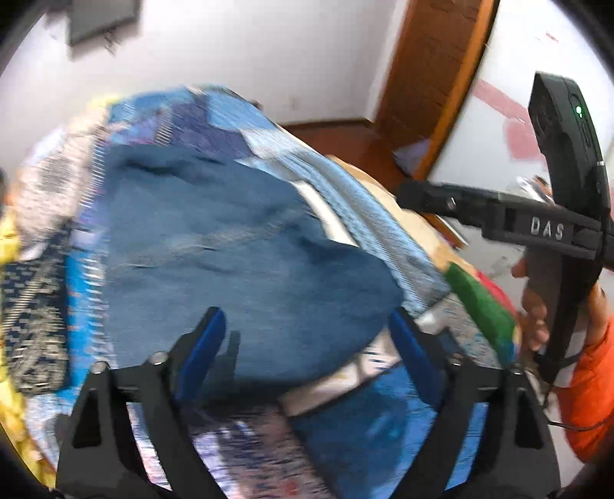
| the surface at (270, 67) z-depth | 118.6 centimetres |
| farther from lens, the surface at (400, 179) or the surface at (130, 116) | the surface at (400, 179) |
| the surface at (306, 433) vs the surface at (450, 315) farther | the surface at (450, 315) |
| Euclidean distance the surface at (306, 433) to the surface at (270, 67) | 170.0 centimetres |
